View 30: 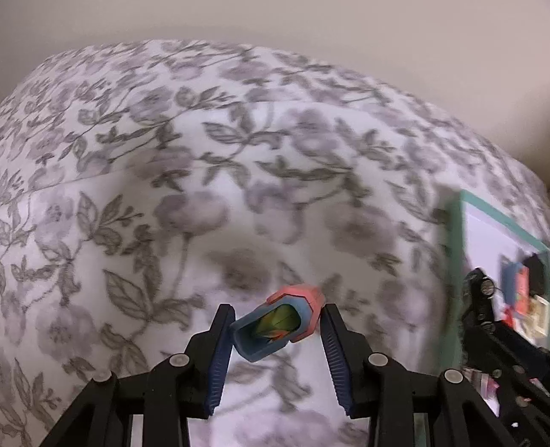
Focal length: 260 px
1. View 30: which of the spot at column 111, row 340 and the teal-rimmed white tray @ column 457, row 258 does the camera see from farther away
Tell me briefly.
Looks like the teal-rimmed white tray @ column 457, row 258.
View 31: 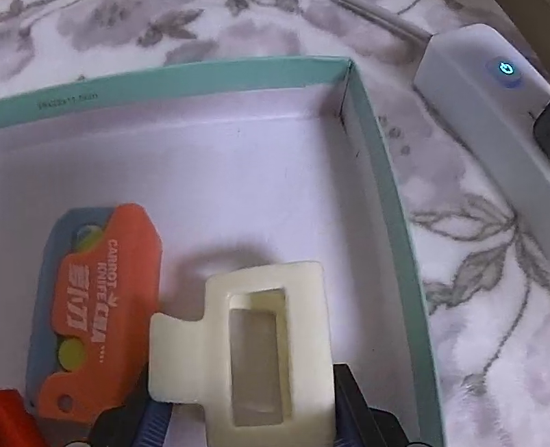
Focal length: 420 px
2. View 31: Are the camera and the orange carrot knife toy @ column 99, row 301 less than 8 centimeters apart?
No
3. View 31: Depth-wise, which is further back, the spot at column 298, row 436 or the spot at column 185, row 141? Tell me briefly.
Probably the spot at column 185, row 141.
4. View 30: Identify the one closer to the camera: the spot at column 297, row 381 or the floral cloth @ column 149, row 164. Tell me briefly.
Closer: the spot at column 297, row 381
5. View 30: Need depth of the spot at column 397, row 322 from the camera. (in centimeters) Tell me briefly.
Looks like 20.0 centimeters.
